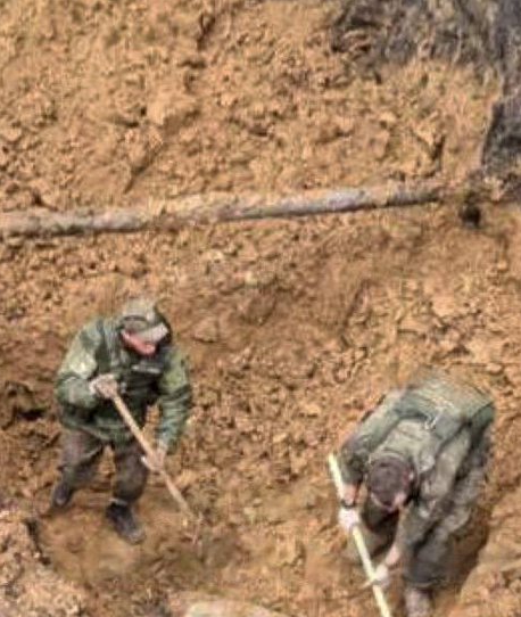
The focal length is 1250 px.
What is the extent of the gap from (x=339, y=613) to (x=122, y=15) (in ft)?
17.2

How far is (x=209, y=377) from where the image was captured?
28.1 feet

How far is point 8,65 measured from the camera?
987 centimetres

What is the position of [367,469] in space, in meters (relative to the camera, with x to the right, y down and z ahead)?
(0.56, 0.84, 6.51)

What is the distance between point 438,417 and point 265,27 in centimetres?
447

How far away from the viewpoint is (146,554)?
7.79m

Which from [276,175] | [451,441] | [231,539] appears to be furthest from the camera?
[276,175]

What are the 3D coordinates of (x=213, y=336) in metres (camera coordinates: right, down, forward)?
(-0.33, 0.19, 8.60)

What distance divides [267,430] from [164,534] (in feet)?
3.28

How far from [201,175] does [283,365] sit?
5.63 ft

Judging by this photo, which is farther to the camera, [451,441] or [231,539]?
[231,539]

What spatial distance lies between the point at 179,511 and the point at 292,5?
4247 millimetres

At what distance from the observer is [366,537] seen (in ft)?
24.2

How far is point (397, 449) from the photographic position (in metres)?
6.42

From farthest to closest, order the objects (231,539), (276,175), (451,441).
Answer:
1. (276,175)
2. (231,539)
3. (451,441)

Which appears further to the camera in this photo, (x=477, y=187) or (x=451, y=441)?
(x=477, y=187)

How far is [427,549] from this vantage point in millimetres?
7012

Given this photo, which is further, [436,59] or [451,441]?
[436,59]

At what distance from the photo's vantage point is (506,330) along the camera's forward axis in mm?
8311

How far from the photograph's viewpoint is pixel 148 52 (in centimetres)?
992

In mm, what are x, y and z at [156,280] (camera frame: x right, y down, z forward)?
(-721, -190, 8676)

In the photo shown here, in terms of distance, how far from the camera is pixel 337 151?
9399 millimetres

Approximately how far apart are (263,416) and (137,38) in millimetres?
3418
